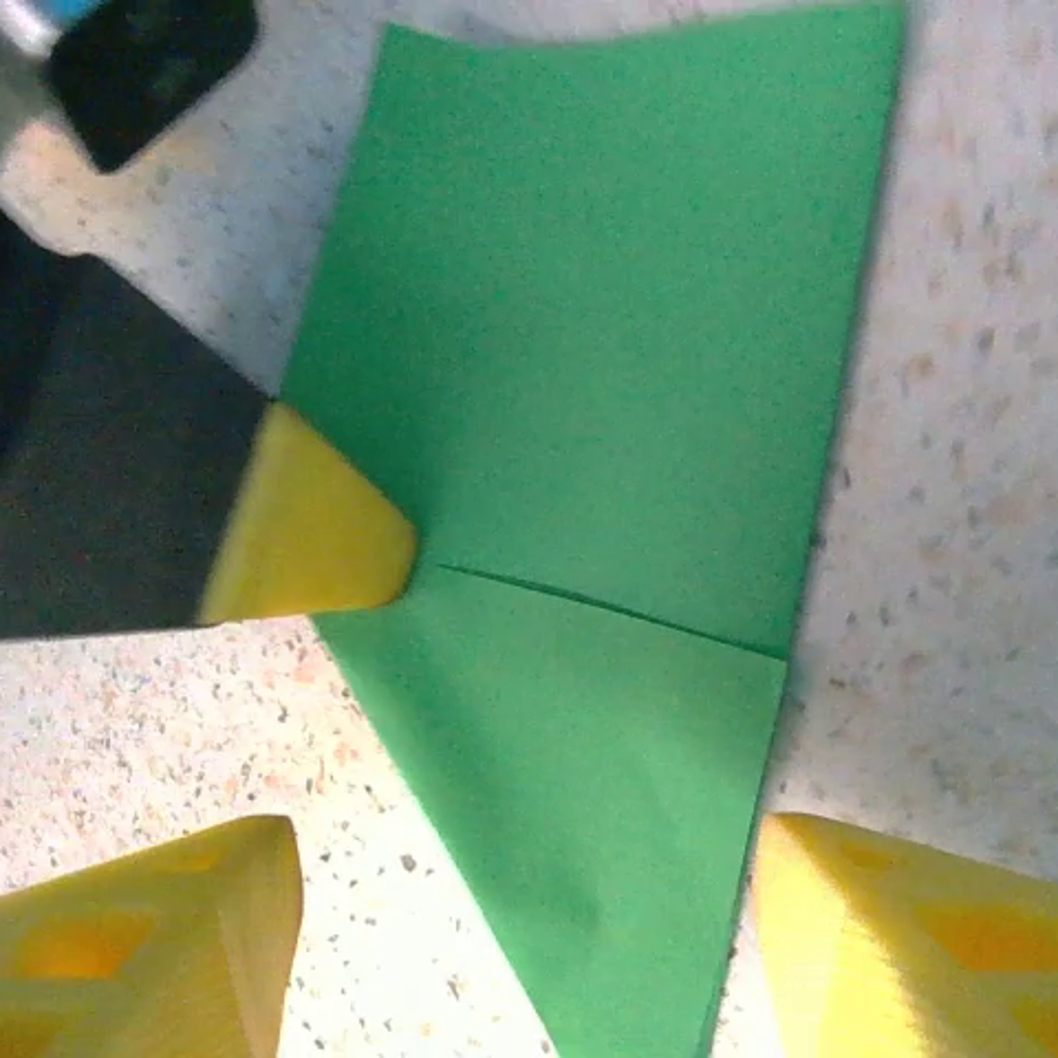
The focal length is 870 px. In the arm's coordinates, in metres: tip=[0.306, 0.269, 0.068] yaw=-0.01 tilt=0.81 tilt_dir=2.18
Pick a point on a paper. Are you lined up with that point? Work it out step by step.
Paper: at (580, 314)
Spot straight below the gripper: (700, 800)
Error right in the picture ≈ -0.017 m
Error up in the picture ≈ 0.086 m
Picture right, in the arm's axes = (cos(yaw), sin(yaw)) = (cos(-0.01), sin(-0.01)) = (1.000, -0.010)
Picture up, in the arm's axes = (-sin(yaw), cos(yaw)) = (0.010, 1.000)
Move = error right × picture right + error up × picture up = -0.017 × (1.000, -0.010) + 0.086 × (0.010, 1.000) = (-0.016, 0.086) m
Target = tip + move = (0.306, 0.269) + (-0.016, 0.086) = (0.290, 0.355) m
Length of the move = √((-0.016)² + 0.086²) = 0.087 m
Lined up (within 0.02 m)? 0.087 ≥ 0.02, so no
